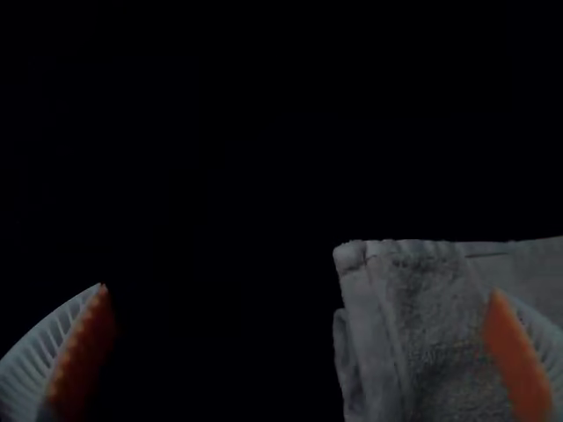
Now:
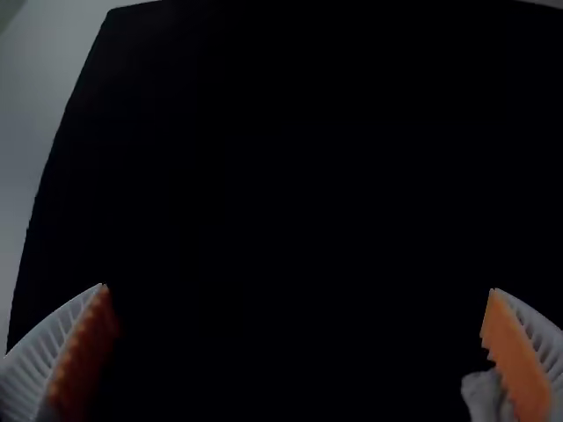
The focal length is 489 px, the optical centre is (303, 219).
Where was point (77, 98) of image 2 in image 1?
out of view
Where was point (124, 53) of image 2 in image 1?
out of view
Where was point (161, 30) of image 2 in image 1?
out of view
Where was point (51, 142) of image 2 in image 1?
out of view
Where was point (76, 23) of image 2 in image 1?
out of view
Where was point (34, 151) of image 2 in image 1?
out of view
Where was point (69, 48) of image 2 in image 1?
out of view
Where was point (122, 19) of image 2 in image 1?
out of view
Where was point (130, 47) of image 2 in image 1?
out of view
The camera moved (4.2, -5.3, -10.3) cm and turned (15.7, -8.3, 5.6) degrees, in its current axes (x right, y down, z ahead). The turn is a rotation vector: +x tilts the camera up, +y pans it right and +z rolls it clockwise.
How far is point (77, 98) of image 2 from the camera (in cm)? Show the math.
Match in image 1: out of view, so can't triangulate
Depth ≈ 48.9 cm
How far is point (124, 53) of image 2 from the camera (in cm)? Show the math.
Match in image 1: out of view, so can't triangulate
Depth ≈ 54.2 cm
